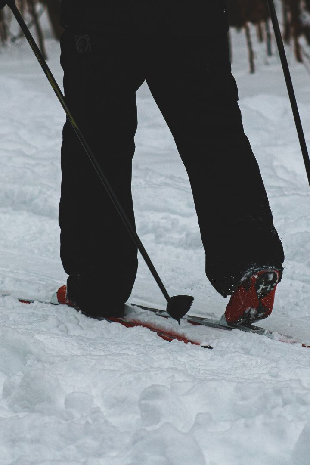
the red ski boot at [91, 306] grip opening = 8 centimetres.
the red ski boot at [91, 306] distance to camera = 296 centimetres.
